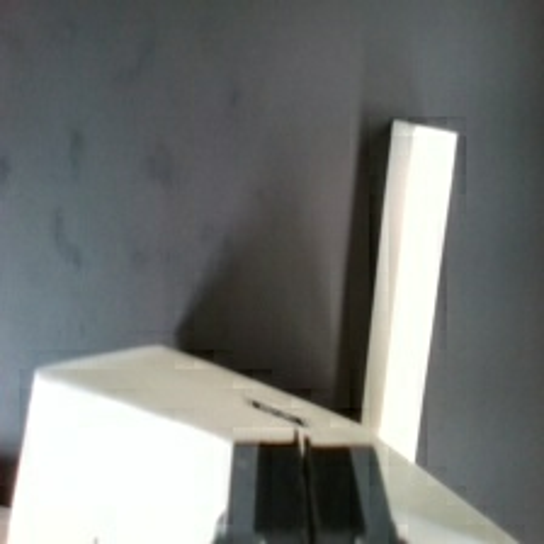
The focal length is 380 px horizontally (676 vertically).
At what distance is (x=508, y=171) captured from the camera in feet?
0.712

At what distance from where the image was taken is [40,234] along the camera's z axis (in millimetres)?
205

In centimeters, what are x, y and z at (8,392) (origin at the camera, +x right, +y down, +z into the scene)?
(-15.1, 4.0, 21.6)

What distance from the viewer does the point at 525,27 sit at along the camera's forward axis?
206 millimetres

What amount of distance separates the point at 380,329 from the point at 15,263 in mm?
198

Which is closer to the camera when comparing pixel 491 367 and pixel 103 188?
pixel 103 188

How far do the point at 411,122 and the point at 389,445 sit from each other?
99 mm

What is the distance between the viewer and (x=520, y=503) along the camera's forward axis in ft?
0.820

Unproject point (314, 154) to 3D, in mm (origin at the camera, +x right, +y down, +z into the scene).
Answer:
(21, -35, 208)

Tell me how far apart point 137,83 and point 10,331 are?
10.5 cm

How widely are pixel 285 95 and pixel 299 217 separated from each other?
3.8 cm

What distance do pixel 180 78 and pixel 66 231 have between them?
0.077 meters

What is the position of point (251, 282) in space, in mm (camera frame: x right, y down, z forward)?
(-14, 5, 216)

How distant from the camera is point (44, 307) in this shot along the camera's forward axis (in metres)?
0.211

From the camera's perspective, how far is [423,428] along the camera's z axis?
23.7cm

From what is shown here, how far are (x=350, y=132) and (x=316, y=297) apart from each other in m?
0.055

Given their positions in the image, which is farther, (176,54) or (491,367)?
(491,367)

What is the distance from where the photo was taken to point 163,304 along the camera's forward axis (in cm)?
21.5

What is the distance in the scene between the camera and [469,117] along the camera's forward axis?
0.211m

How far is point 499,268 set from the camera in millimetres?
225
